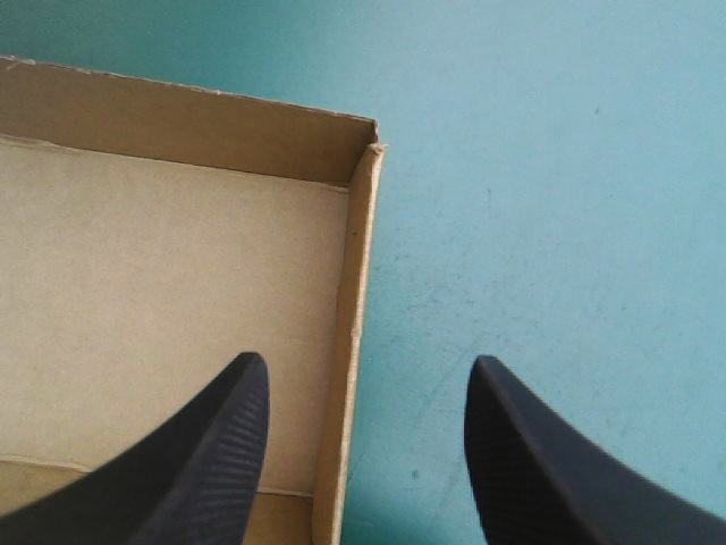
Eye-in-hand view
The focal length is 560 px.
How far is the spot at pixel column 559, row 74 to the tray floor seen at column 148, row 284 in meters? 0.275 m.
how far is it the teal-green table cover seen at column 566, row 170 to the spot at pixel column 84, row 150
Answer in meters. 0.284 m.
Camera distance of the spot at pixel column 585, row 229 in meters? 0.340 m.
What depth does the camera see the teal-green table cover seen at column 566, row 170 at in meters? 0.342 m.
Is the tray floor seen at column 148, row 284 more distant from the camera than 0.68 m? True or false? False.
